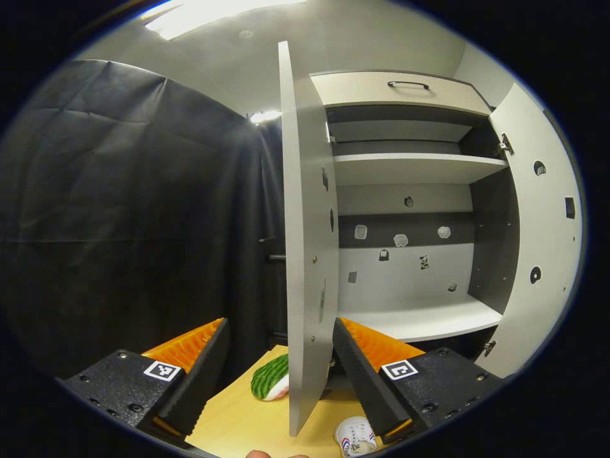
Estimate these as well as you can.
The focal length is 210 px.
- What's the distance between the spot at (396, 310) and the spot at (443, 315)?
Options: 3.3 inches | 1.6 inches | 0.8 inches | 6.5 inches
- 6.5 inches
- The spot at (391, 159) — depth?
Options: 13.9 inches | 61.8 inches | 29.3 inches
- 13.9 inches
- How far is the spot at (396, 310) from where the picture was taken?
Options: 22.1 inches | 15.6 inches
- 22.1 inches
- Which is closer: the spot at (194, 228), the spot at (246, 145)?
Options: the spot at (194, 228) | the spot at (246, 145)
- the spot at (194, 228)
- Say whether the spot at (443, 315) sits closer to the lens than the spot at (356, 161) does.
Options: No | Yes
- No
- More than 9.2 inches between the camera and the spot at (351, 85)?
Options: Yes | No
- Yes
